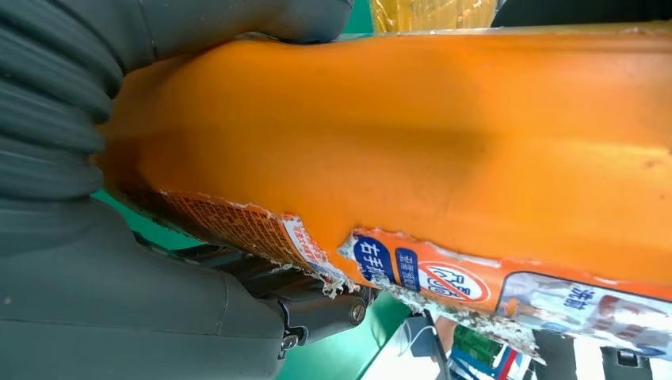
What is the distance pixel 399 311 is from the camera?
713 mm

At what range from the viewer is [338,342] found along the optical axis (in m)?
0.574

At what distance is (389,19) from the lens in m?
0.361
